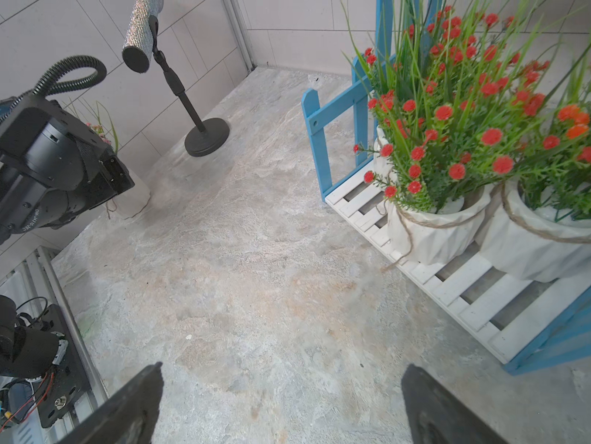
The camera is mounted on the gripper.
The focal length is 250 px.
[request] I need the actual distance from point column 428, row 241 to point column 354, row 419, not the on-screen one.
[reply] The distance from point column 428, row 241 to point column 354, row 419 is 19.1 centimeters.
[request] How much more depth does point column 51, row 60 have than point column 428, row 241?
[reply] Relative to the camera, point column 51, row 60 is deeper than point column 428, row 241 by 23.3 centimeters.
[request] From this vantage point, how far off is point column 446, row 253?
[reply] The depth at point column 446, row 253 is 27.9 centimeters.
